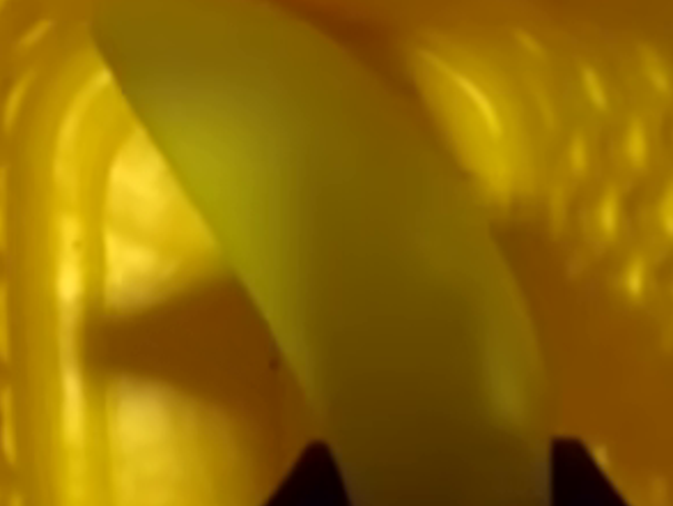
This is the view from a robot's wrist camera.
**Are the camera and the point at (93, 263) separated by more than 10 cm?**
Yes

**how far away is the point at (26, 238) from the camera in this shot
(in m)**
Its depth is about 0.208 m.

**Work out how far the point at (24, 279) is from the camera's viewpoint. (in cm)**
Depth: 20.8 cm.

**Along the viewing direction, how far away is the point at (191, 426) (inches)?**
Roughly 8.8 in.

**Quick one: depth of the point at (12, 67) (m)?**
It's 0.190 m away.

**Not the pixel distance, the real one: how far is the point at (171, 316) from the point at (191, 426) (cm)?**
Estimated: 2.8 cm.

